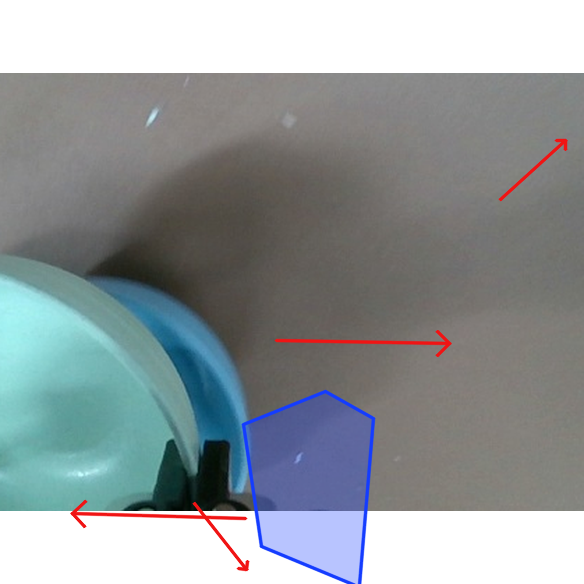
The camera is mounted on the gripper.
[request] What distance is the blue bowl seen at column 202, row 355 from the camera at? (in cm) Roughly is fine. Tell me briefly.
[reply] Roughly 23 cm from the viewpoint.
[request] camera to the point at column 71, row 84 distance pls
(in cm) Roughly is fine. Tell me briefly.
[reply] I'd say 23 cm.
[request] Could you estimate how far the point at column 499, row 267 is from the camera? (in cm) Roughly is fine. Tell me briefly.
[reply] Close to 24 cm.
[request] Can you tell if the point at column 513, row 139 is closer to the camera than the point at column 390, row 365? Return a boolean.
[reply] True
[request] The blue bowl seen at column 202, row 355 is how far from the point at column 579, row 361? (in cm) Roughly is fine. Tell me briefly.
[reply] Estimated: 17 cm.
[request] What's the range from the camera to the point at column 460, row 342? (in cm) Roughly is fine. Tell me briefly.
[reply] The point at column 460, row 342 sits about 25 cm away.
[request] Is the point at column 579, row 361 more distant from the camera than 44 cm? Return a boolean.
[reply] False
